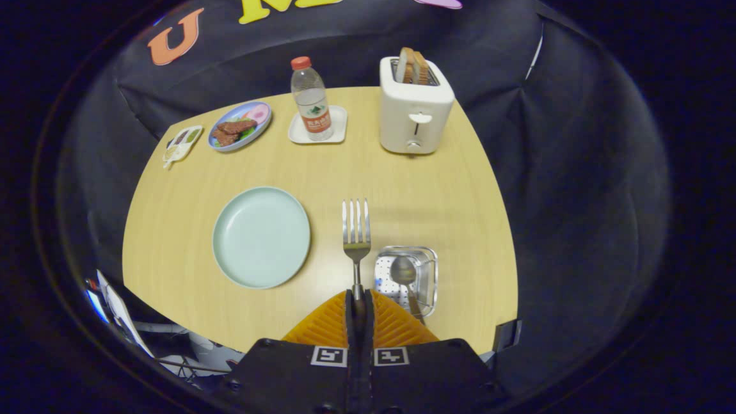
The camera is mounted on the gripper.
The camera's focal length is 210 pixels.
Give me the range from the camera to the white coaster located at 338,125. Use m. 0.456 m
Give me the range from the camera to the pale green plate located at 260,237. Use m. 0.337 m
Give me the range from the camera to the desk located at 434,191. Use m. 0.379 m
Give me the range from the camera to the surface at 521,221. Use m. 0.648 m
Give me the range from the camera to the surface at 402,55. Use m. 0.300 m
Give me the range from the camera to the surface at 464,299. Use m. 0.284 m
Tell me the distance from the viewpoint to the surface at 338,345. Use m. 0.072 m
